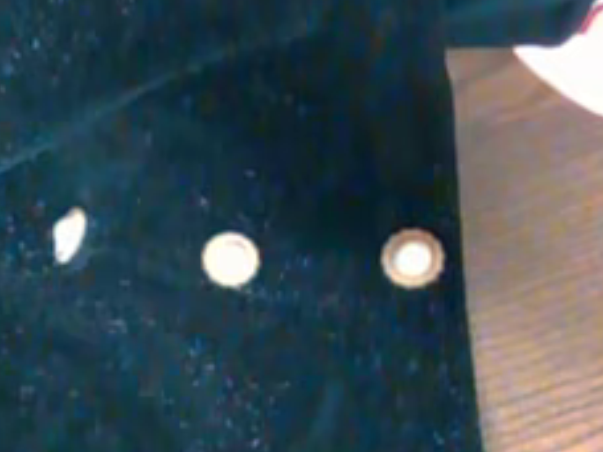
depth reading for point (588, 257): 372 millimetres
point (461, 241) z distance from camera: 374 millimetres
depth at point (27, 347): 339 millimetres
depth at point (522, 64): 396 millimetres
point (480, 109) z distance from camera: 391 millimetres
